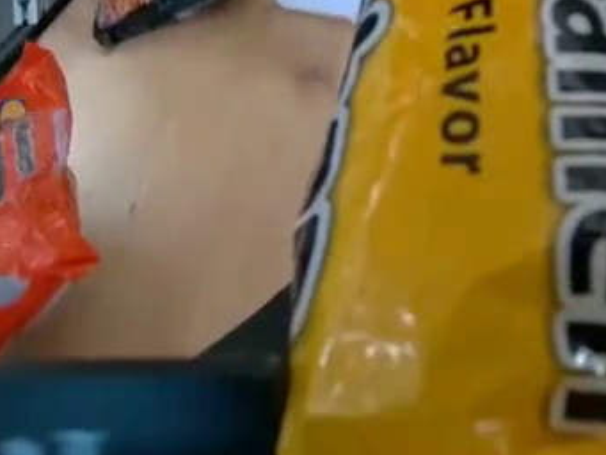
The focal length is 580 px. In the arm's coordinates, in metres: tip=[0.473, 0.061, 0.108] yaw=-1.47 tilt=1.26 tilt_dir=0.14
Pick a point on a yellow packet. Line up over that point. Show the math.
Yellow packet: at (528, 335)
Spot straight below the gripper: (434, 244)
Offset right in the image ≈ 0.007 m
Offset up in the image ≈ -0.045 m
Image right, in the arm's axes = (cos(yaw), sin(yaw)) = (cos(-1.47), sin(-1.47)) = (0.101, -0.995)
Image up, in the arm's axes = (-sin(yaw), cos(yaw)) = (0.995, 0.101)
Move = offset right * image right + offset up * image up = 0.007 * (0.101, -0.995) + (-0.045) * (0.995, 0.101) = (-0.044, -0.012) m
Goal = tip + move = (0.473, 0.061) + (-0.044, -0.012) = (0.429, 0.049) m
Distance to move = sqrt((-0.044)^2 + (-0.012)^2) = 0.046 m
Already lined up (within 0.02 m)? 0.046 >= 0.02, so no
